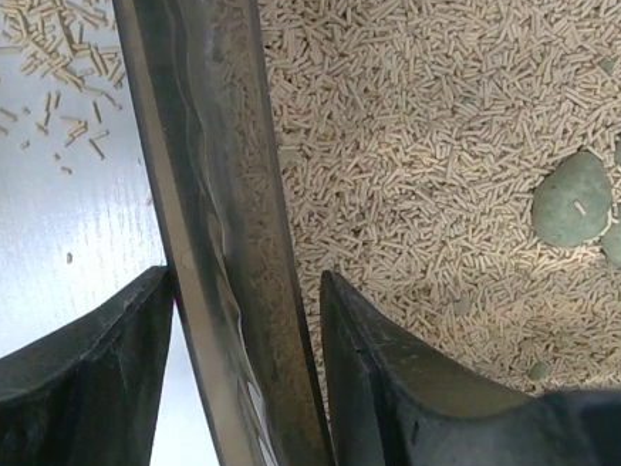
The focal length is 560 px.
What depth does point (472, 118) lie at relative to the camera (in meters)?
0.197

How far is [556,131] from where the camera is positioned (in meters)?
0.204

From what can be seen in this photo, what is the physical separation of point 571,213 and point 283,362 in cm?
13.4

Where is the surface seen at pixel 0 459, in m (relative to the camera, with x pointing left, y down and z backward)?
(0.031, 0.023, -0.054)

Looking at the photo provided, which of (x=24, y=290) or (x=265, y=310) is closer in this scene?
(x=265, y=310)

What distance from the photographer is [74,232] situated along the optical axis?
0.654 ft

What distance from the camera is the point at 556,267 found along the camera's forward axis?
228 mm

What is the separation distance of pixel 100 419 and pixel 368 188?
13.1 cm

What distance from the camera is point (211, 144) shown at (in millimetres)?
120

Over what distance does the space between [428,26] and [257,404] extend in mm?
130

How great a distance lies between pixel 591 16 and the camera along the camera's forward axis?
0.192 metres

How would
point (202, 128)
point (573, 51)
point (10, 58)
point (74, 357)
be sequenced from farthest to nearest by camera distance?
1. point (573, 51)
2. point (10, 58)
3. point (202, 128)
4. point (74, 357)

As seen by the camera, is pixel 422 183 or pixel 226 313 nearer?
pixel 226 313

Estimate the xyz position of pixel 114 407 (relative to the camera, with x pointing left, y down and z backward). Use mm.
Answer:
(32, 29, -90)

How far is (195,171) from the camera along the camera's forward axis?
0.123 metres

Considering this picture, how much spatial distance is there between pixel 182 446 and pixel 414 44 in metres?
0.197

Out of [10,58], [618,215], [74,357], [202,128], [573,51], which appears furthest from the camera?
[618,215]

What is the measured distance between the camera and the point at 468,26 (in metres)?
0.185

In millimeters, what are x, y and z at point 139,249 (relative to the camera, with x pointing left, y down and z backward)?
(65, 6, -208)

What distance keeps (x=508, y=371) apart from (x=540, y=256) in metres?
0.059

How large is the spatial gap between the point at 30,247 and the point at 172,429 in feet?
0.343

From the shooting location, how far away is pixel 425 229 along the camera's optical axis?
207mm

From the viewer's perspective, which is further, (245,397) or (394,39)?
(394,39)
